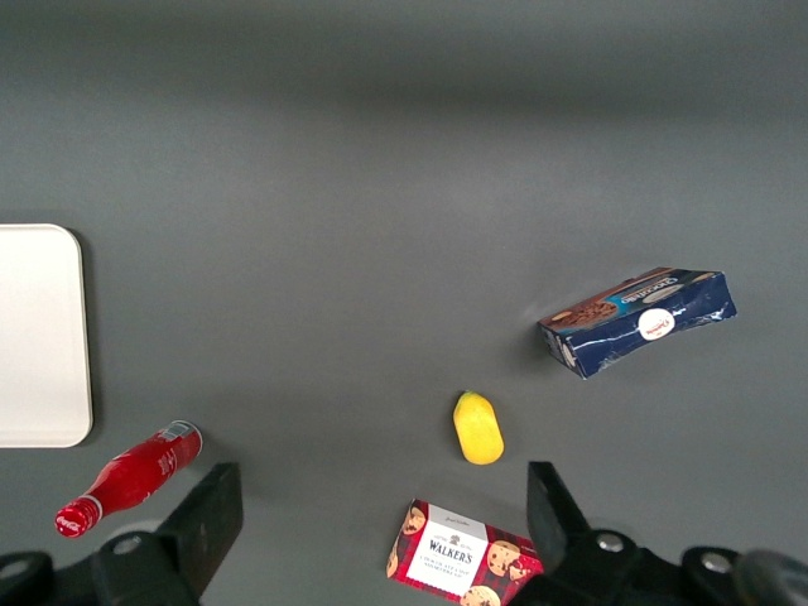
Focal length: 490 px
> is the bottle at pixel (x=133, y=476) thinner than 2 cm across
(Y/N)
N
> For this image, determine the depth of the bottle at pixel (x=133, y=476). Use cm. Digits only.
46.2
